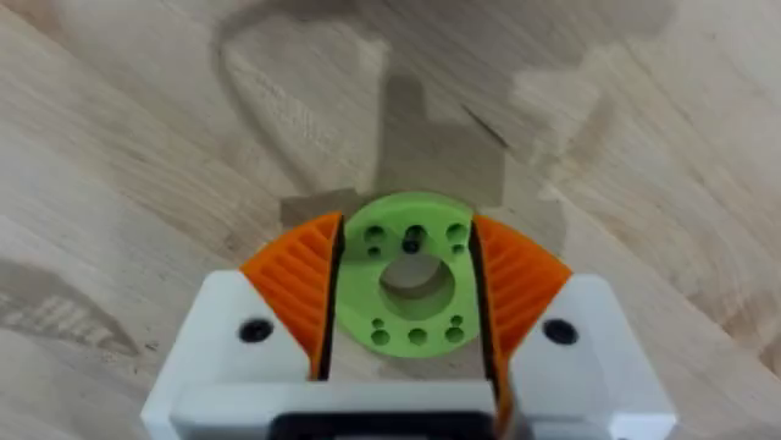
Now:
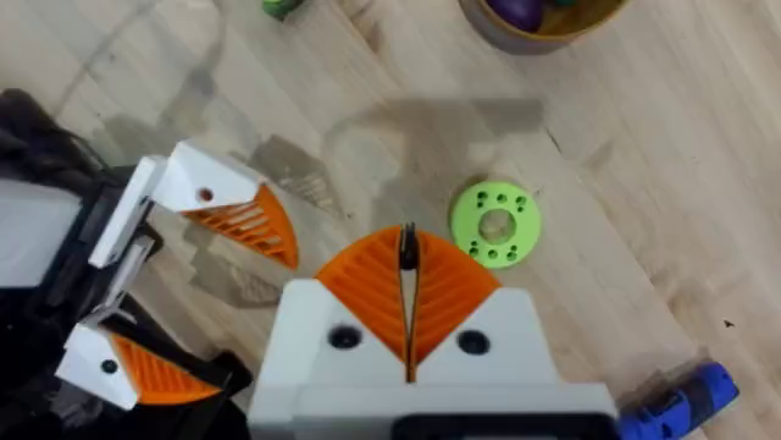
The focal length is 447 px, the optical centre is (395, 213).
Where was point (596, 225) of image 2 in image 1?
[604, 263]
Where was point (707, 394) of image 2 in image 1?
out of view
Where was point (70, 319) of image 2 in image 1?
out of view
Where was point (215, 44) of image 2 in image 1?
out of view
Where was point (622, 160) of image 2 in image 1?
[635, 133]
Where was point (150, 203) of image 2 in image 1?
out of view
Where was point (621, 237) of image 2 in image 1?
[658, 272]
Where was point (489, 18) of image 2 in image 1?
out of view
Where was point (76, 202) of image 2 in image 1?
out of view
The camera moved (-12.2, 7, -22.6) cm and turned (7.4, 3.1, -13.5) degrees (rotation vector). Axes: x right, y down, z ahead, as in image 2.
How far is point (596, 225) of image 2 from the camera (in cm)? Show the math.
In image 1: (604, 263)
Lens distortion: small
Corrected for the turn = (604, 263) rotated by (-7.4, -3.1, 13.5) degrees = (557, 366)
Parallax in y = 366 − 225 = 141 px
Pixels from centre = 366 − 213 = 153 px
Depth = (focal length × move down − pixels from centre × move ahead) ÷ parallax = (447 × 7 − 153 × (-22.6)) ÷ 141 = (3129 − (-3457.8)) ÷ 141 = 6586.8 ÷ 141 = 46.7 cm
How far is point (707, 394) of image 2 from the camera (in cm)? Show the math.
In image 1: out of view, so can't triangulate
Depth by eye ≈ 47.9 cm
